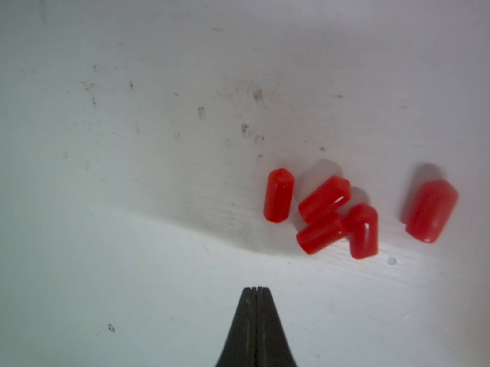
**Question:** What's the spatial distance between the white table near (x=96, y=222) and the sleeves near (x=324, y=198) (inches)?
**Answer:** 5.4 inches

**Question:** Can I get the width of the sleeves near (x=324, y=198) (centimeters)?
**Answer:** 1.2 centimeters

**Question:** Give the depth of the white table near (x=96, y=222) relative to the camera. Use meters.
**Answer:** 0.129 meters

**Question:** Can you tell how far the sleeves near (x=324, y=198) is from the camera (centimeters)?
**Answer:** 9.0 centimeters

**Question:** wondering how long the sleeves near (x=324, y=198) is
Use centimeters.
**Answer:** 2.5 centimeters

